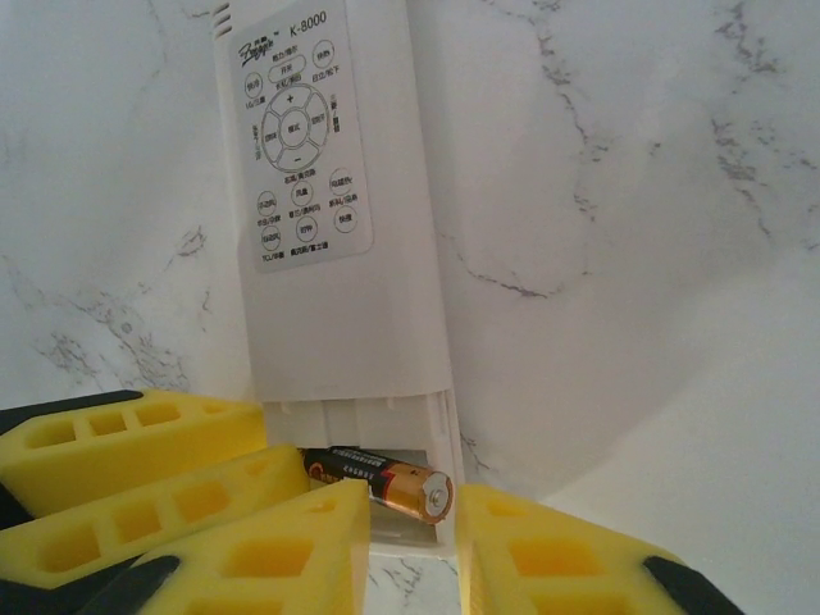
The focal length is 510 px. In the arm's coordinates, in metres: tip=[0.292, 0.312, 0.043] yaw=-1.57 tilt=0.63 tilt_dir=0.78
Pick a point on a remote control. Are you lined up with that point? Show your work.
Remote control: at (360, 322)
Where the gripper would land if it went straight down: (434, 490)
Gap right in the image ≈ -0.019 m
Gap up in the image ≈ 0.034 m
Image right, in the arm's axes = (cos(yaw), sin(yaw)) = (cos(-1.57), sin(-1.57)) = (0.001, -1.000)
Image up, in the arm's axes = (-sin(yaw), cos(yaw)) = (1.000, 0.001)
Move = gap right · image right + gap up · image up = -0.019 · (0.001, -1.000) + 0.034 · (1.000, 0.001) = (0.034, 0.019) m
Goal = tip + move = (0.292, 0.312) + (0.034, 0.019) = (0.326, 0.331) m
Distance to move = √(0.034² + 0.019²) = 0.039 m
Lined up (within 0.02 m)? 0.039 ≥ 0.02, so no
